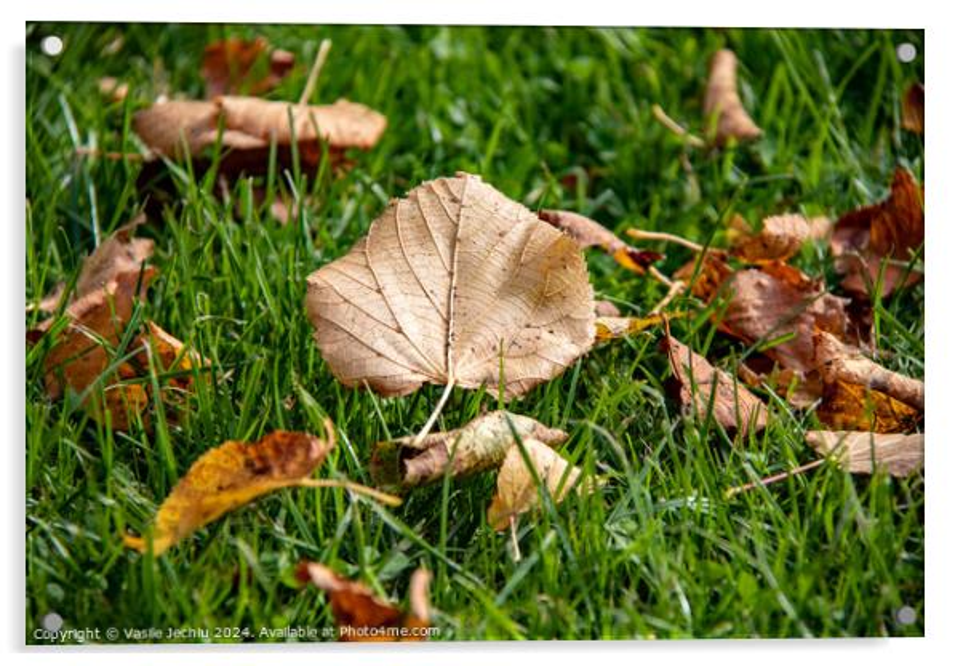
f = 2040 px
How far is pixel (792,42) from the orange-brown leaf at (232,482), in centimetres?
31.3 centimetres
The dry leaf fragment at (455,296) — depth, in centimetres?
Maybe 61.0 centimetres.
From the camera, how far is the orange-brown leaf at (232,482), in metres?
Estimated at 0.561 metres.
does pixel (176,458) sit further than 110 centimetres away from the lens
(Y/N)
N
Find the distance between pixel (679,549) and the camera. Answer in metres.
The depth is 0.573 metres.
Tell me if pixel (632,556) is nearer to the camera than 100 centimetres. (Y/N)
Y
